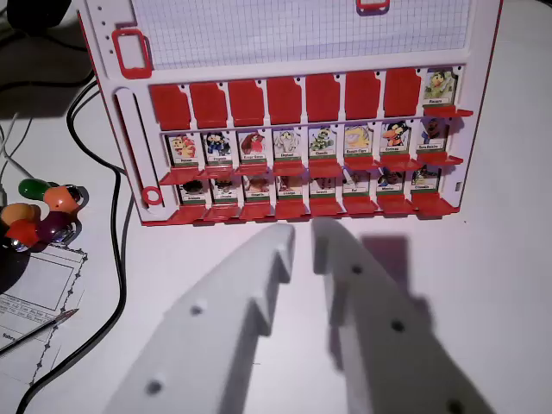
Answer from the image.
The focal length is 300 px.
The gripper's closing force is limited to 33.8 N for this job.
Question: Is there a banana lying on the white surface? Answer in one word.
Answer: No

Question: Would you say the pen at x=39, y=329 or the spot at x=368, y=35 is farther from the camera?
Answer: I think the pen at x=39, y=329.

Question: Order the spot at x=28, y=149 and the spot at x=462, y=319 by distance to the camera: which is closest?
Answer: Pretty sure it's the spot at x=462, y=319.

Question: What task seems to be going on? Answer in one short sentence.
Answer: The gripper seems to be about to flip the flaps on a character guessing game board.

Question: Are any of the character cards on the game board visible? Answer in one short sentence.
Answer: Yes, a number of the character cards can be seen.

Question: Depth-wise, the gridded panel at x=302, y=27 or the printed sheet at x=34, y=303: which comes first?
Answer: The gridded panel is closer to the camera.

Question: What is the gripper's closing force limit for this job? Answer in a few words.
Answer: 33.8 N

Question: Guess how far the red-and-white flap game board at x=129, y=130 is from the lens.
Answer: It's 25.8cm away.

